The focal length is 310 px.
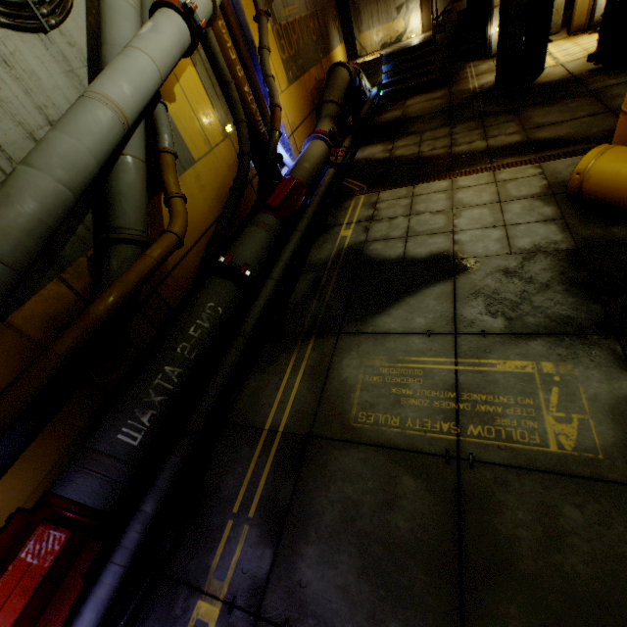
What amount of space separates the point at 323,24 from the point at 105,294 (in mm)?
14643

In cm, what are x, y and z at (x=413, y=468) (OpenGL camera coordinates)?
(94, -145, -293)

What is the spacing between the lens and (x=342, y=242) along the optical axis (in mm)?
6109

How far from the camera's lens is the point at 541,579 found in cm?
219

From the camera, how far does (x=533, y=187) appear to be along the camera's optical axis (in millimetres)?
5422

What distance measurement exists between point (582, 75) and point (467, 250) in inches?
304

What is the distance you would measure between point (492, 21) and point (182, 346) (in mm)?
15472

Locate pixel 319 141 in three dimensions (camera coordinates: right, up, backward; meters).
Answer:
(0.18, 4.86, -8.87)

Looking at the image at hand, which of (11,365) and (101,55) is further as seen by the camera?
(101,55)

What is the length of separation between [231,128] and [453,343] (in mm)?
6488

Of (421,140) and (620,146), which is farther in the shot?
(421,140)

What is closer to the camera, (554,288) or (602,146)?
(554,288)

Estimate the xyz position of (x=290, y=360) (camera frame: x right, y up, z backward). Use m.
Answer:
(-0.32, -0.65, -4.37)

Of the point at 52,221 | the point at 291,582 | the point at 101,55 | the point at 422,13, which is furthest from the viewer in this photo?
the point at 422,13

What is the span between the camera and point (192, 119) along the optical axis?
599 cm

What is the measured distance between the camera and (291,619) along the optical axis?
245cm

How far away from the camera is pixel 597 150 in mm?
4230

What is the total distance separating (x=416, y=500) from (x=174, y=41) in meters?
6.02

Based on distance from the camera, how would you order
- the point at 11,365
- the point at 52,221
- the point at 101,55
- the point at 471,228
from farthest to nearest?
1. the point at 471,228
2. the point at 101,55
3. the point at 11,365
4. the point at 52,221

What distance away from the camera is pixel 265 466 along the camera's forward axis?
340cm

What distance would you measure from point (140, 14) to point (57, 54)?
1.22 meters

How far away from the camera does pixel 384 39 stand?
14477mm

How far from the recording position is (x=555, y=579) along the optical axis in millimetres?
2168
